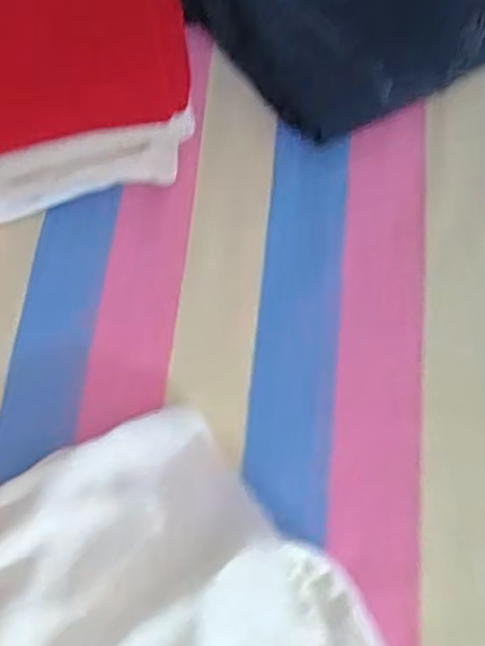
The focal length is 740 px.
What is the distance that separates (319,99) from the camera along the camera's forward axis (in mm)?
540

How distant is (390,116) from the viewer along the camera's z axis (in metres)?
0.548

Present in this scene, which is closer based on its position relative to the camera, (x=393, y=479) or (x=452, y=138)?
(x=393, y=479)

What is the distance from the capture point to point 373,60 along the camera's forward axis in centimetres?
54.6

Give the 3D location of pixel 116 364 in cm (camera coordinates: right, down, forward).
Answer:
(-8.9, 2.9, 51.8)

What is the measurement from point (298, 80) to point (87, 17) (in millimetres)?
158

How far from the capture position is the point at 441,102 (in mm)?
559

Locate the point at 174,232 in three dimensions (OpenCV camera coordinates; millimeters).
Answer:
(-49, -65, 528)

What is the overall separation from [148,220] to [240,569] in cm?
24.9

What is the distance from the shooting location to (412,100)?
21.74 inches

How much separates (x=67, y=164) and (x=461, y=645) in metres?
0.387

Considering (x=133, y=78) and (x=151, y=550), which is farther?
(x=133, y=78)

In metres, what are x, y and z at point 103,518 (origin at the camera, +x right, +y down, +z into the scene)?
(-0.085, 0.118, 0.447)

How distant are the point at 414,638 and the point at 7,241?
0.371 metres

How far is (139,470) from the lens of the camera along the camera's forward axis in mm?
452

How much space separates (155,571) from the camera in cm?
43.1

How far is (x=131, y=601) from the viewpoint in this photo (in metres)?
0.427

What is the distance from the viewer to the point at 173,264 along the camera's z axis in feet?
1.719

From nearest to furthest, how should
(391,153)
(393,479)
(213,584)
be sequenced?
(213,584) < (393,479) < (391,153)

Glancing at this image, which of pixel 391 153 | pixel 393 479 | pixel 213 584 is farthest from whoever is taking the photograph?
pixel 391 153

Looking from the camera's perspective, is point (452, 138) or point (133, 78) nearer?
point (133, 78)

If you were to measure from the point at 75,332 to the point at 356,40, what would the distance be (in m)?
0.293

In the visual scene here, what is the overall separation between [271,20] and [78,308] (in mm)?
257
